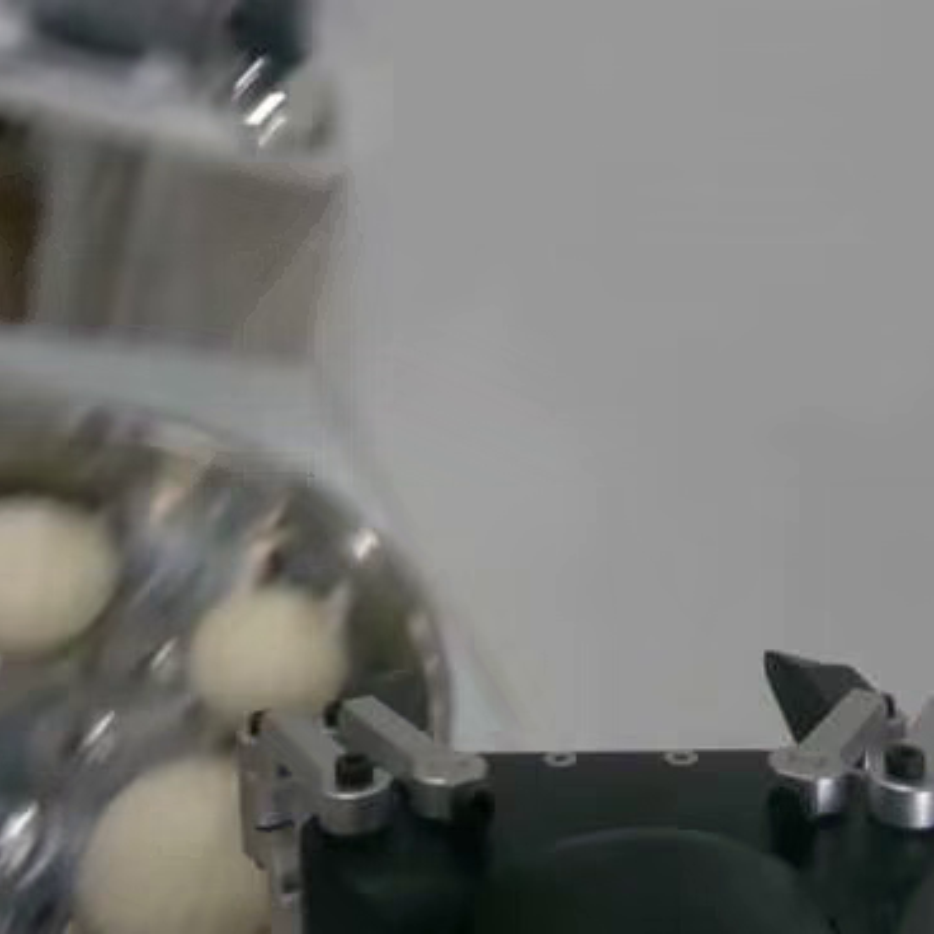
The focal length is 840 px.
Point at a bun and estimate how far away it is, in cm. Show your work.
Position in the image: (11, 572)
Opposite edges: (5, 652), (35, 495)
Apparent size = √((35 − 5)² + (652 − 495)²) = 160 px
True size ≈ 7.5 cm
Depth = focal length × true size ÷ apparent size = 840 × 7.5 ÷ 160 = 39.4 cm
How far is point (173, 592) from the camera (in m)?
0.447
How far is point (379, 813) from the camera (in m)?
0.145
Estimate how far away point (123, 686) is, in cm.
39.3
